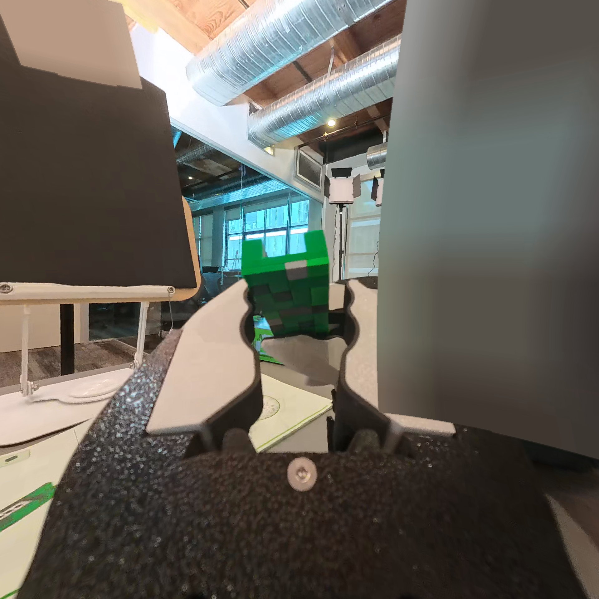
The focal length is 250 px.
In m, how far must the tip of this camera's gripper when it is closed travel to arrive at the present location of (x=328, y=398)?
0.328

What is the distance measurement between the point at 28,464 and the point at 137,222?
0.349 metres

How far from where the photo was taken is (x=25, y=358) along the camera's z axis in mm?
343

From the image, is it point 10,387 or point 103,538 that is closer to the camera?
point 103,538

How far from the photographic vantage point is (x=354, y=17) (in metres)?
1.840

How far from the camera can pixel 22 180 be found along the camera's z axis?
330 mm

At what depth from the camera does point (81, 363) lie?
2401 millimetres

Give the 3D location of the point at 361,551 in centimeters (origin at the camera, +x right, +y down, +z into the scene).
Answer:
(1.0, 4.1, 4.1)

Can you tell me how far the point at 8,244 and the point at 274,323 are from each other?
391 millimetres

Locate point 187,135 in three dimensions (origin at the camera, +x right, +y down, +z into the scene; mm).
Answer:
(-1695, -2466, 3788)

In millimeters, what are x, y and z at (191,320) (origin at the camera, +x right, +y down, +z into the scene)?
(-41, 8, 96)

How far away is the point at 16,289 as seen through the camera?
29.3 centimetres

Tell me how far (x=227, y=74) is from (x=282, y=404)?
310.9 centimetres

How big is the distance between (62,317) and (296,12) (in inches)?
99.31

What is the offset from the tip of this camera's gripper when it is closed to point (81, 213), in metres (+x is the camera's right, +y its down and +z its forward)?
(-0.323, -0.118, 0.228)

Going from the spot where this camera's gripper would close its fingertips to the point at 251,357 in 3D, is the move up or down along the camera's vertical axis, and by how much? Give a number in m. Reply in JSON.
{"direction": "down", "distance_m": 0.027}

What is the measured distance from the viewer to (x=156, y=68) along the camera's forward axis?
2.349 meters

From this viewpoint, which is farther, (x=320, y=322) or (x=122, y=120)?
(x=122, y=120)

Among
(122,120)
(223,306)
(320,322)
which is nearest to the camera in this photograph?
(223,306)

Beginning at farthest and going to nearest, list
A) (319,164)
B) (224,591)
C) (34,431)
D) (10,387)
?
1. (319,164)
2. (10,387)
3. (34,431)
4. (224,591)

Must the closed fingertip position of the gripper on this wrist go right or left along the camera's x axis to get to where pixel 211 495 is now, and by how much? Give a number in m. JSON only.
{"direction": "left", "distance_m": 0.017}

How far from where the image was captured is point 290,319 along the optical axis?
0.422ft

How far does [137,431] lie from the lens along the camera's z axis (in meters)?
0.060

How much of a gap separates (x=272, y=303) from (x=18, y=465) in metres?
0.325

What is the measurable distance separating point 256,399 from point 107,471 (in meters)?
0.036

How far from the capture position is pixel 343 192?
213.7 centimetres

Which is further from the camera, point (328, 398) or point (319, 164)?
point (319, 164)
